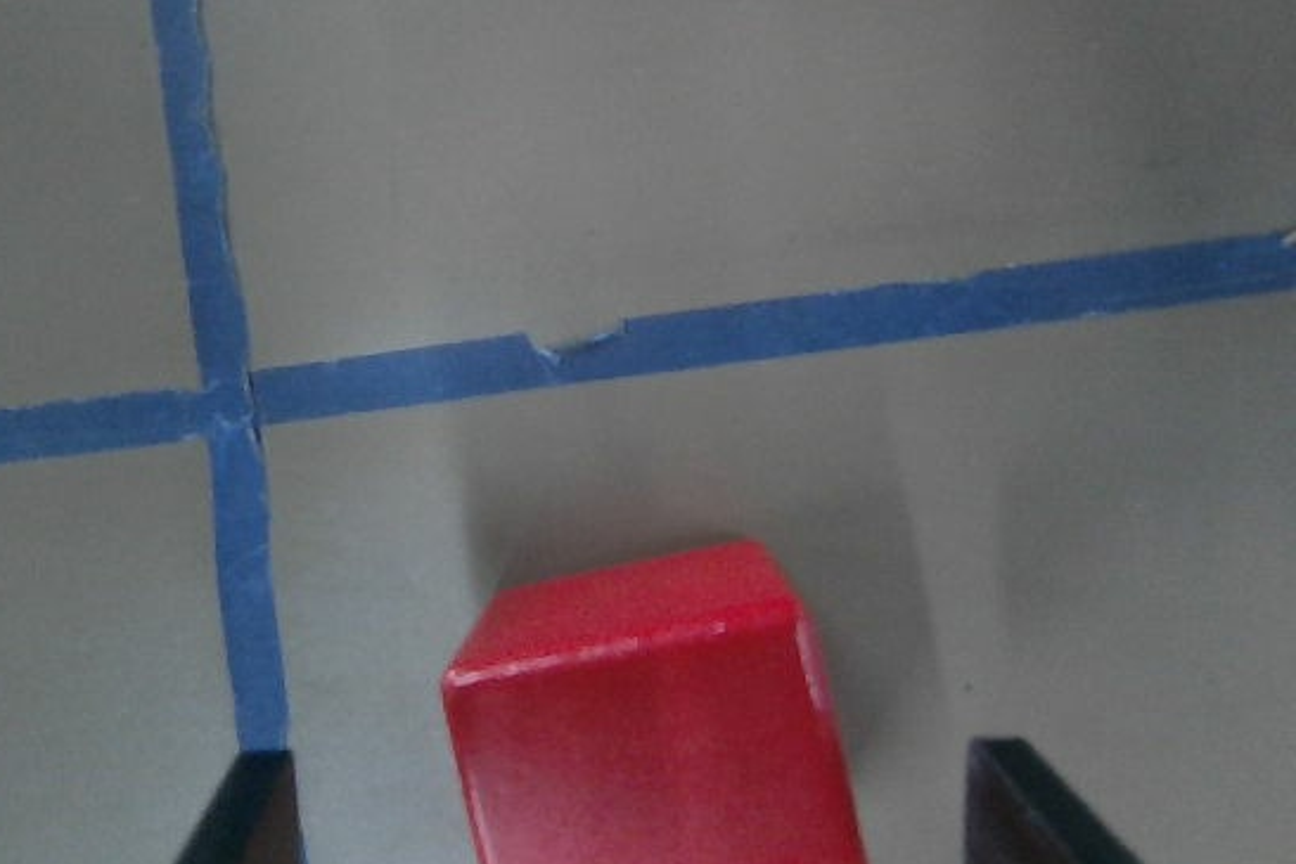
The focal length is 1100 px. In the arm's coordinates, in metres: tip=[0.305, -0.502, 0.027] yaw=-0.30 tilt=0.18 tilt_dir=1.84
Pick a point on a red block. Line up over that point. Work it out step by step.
Red block: at (655, 751)
Going straight down, the gripper lands at: (623, 767)
Offset right in the picture ≈ 0.005 m
Offset up in the picture ≈ 0.009 m
Picture right, in the arm's axes = (cos(yaw), sin(yaw)) = (cos(-0.30), sin(-0.30)) = (0.955, -0.296)
Picture up, in the arm's axes = (-sin(yaw), cos(yaw)) = (0.296, 0.955)
Move = offset right × picture right + offset up × picture up = 0.005 × (0.955, -0.296) + 0.009 × (0.296, 0.955) = (0.007, 0.007) m
New position = tip + move = (0.305, -0.502) + (0.007, 0.007) = (0.312, -0.495) m
Length of the move = √(0.007² + 0.007²) = 0.010 m
Lined up already (within 0.02 m)? 0.010 < 0.02, so yes
